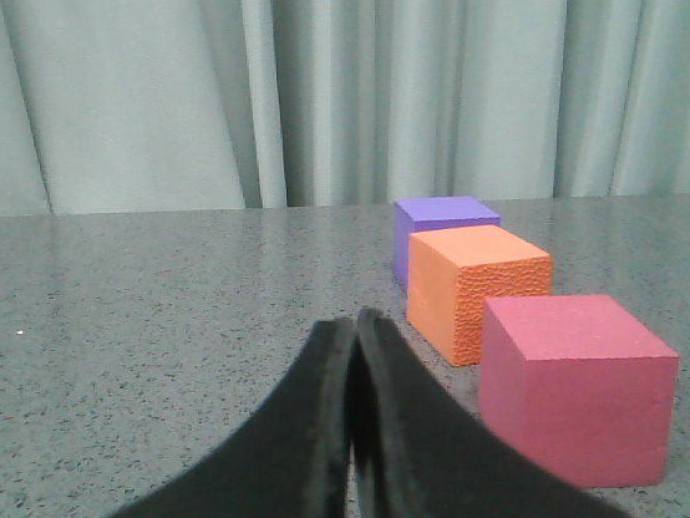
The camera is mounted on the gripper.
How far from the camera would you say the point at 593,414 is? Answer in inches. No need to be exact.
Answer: 9
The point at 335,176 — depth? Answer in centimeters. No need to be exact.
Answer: 67
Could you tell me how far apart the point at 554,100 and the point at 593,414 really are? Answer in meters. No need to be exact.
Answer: 0.50
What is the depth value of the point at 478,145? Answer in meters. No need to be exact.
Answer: 0.69
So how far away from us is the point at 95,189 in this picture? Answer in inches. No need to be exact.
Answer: 25
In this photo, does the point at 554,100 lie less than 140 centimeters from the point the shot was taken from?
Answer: yes
